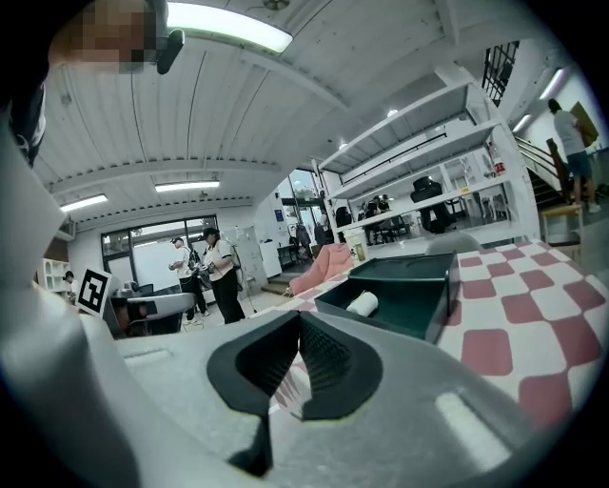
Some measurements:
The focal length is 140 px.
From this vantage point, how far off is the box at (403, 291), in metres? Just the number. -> 0.25
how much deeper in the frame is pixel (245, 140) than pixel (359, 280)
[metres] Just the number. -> 1.76
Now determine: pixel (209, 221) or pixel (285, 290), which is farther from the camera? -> pixel (209, 221)
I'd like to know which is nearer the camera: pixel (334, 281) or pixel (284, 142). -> pixel (334, 281)
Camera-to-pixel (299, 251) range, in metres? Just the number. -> 5.34
